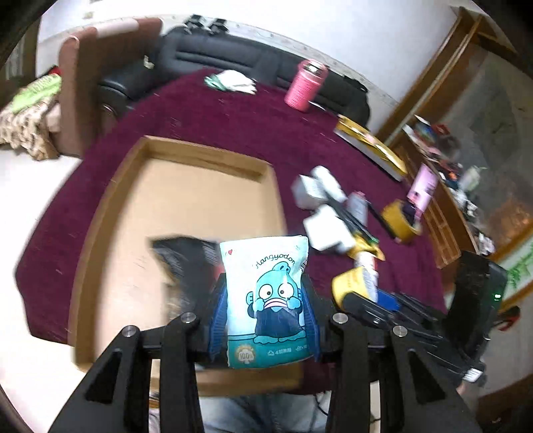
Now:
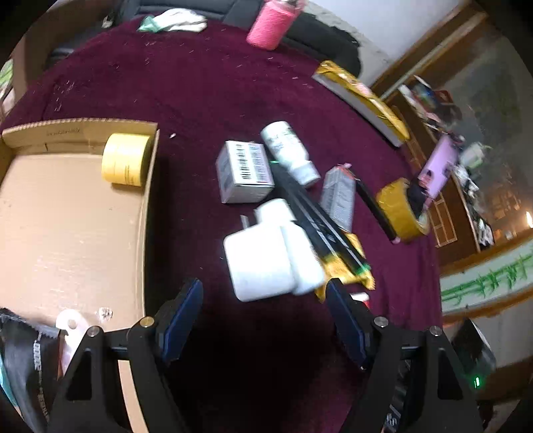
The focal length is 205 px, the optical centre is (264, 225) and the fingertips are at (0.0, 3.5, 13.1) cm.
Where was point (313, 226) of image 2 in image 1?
[347, 220]
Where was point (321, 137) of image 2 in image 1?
[344, 174]
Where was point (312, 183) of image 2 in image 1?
[343, 201]
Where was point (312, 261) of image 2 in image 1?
[348, 236]
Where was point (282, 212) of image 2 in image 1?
[331, 211]
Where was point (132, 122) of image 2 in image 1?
[247, 157]
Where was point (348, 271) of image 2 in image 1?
[367, 245]
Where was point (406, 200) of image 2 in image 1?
[401, 212]
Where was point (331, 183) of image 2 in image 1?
[351, 200]
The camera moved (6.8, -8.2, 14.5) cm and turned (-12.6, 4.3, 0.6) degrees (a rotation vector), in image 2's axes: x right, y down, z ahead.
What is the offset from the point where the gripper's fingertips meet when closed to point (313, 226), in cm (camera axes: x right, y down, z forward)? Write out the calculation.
Same point in image 1: (347, 220)
Lens distortion: small
With the camera's turn undone = (347, 220) rotated by (12.6, -4.3, -0.6) degrees = (331, 174)
Parallax in y = 174 − 226 = -52 px
Pixels from centre = 174 − 225 = -51 px
Depth = (focal length × move down − pixels from centre × move ahead) ÷ parallax = (205 × (-8.2) − (-51) × 14.5) ÷ (-52) = (-1681 − (-739.5)) ÷ (-52) = -941.5 ÷ (-52) = 18.1 cm
Right of the camera = (x − centre x) × depth ÷ focal length = (313 − 264) × 18.1 ÷ 205 = 4.3 cm
Down from the camera = (y − centre y) × depth ÷ focal length = (226 − 225) × 18.1 ÷ 205 = 0.1 cm
From the fingertips = (right, down, depth) − fingertips = (4.3, 0.1, 18.1) − (0.0, 3.5, 13.1) = (4.3, -3.4, 5.0) cm
Would closing now pinch that exact spot? no
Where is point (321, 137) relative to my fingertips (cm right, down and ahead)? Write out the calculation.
Same point in image 1: (344, 174)
Lens distortion: too large to triangulate
Depth by eye ≈ 29.5 cm
Right of the camera ≈ 9.1 cm
Down from the camera ≈ -13.9 cm
From the fingertips = (right, down, depth) − fingertips = (9.1, -13.9, 29.5) − (0.0, 3.5, 13.1) = (9.1, -17.4, 16.4) cm
Would closing now pinch that exact spot? no
